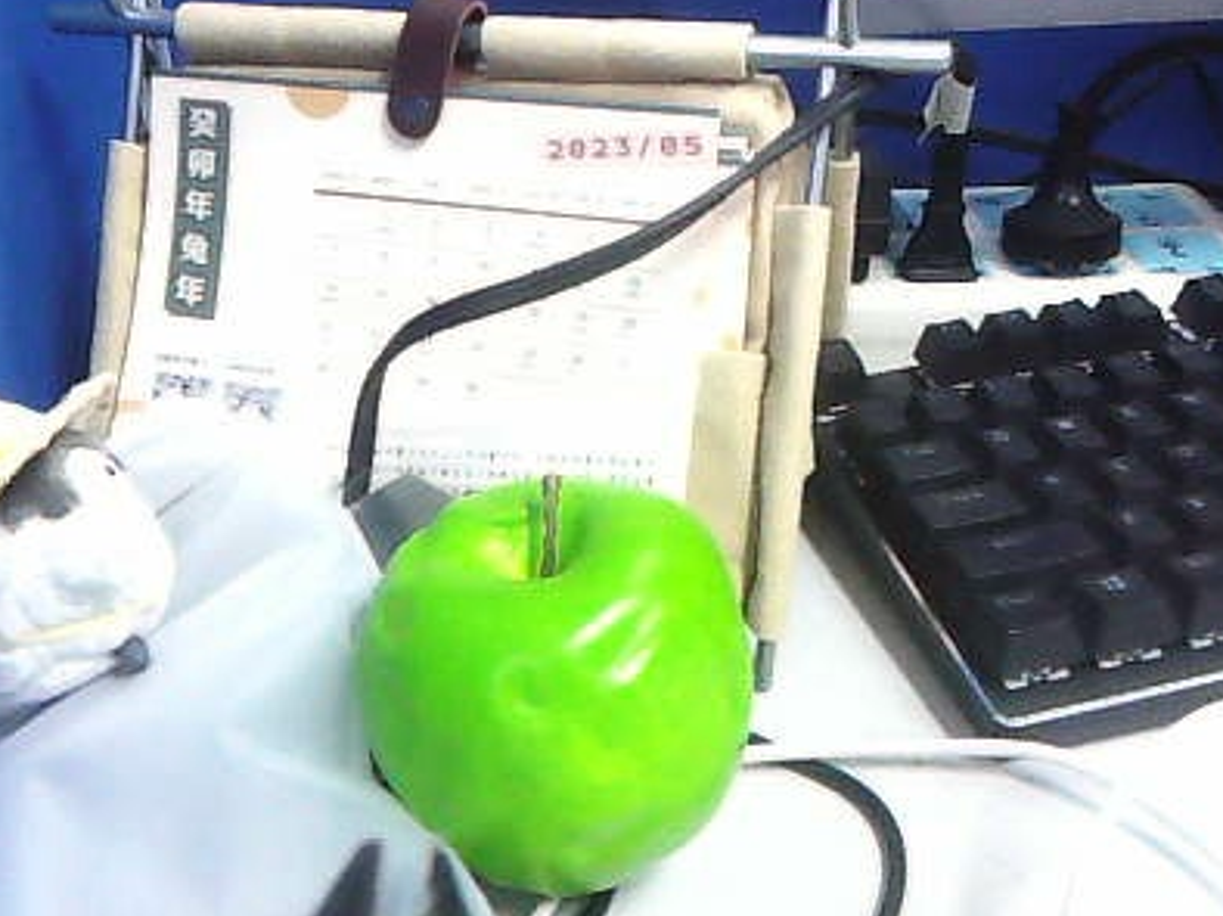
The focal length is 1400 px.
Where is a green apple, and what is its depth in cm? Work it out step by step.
Location: (550, 656)
Endpoints: (507, 484), (607, 885)
Apparent size = √((607 - 507)² + (885 - 484)²) = 413 px
Physical size ≈ 8.2 cm
Distance = focal length × physical size / apparent size = 1400 × 8.2 / 413 = 27.8 cm
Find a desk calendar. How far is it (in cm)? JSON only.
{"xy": [308, 225], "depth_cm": 37.4}
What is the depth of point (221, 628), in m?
0.303
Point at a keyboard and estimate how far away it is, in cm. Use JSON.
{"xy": [1128, 516], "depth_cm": 34.7}
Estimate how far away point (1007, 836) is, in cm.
30.7
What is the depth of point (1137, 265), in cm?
47.5
